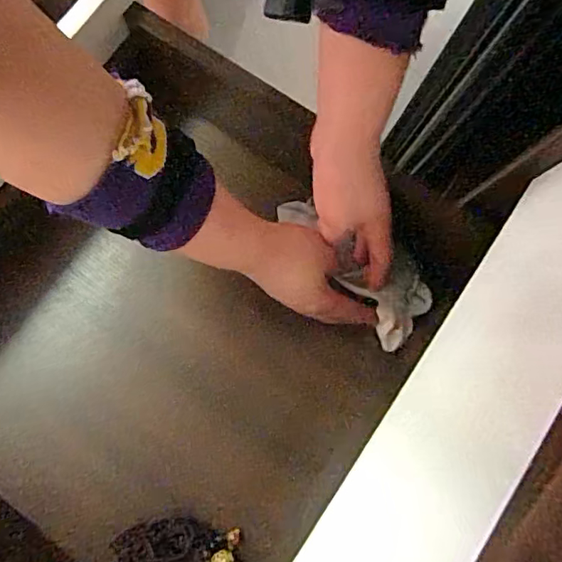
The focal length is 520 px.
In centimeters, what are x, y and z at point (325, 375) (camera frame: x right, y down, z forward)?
(3.9, 9.0, 52.0)

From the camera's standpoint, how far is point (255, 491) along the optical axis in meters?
0.494

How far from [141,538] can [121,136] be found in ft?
1.184

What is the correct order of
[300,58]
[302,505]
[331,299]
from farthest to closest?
[300,58] > [302,505] > [331,299]

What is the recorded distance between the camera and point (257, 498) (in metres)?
0.491

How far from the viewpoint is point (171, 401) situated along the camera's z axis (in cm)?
50.9

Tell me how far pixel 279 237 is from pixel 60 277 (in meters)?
0.269

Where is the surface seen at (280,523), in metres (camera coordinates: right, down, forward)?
(-0.004, 0.213, 0.484)

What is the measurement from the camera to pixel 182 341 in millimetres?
521

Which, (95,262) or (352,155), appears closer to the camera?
(352,155)

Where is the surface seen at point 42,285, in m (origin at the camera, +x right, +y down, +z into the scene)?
(-0.248, 0.005, 0.515)

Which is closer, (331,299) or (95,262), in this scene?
(331,299)

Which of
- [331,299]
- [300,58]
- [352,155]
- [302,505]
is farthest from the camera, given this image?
[300,58]

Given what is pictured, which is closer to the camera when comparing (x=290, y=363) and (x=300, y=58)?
(x=290, y=363)

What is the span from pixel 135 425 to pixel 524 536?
429 mm

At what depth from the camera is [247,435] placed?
50.9 cm

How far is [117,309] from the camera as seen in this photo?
0.521m

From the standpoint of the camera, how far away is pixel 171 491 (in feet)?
1.592

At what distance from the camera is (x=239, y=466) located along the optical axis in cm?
50.0

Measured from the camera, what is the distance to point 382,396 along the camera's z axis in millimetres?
509

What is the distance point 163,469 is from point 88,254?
0.731 feet

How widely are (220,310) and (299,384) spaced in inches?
4.14

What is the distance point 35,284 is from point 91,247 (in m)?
0.067
